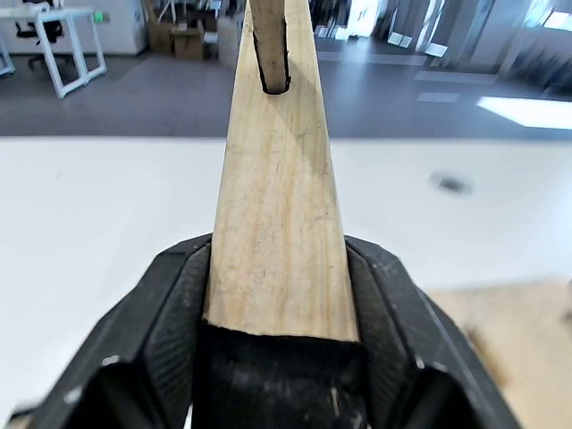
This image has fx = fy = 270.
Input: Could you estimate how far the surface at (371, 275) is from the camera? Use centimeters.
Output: about 6.8 cm
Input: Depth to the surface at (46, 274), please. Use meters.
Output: about 0.222 m
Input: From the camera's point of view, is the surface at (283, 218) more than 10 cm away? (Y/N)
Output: N
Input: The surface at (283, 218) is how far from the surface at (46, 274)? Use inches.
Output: about 9.5 in
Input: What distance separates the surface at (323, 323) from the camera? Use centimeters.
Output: about 7.0 cm
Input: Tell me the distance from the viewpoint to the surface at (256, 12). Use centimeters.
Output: about 8.4 cm
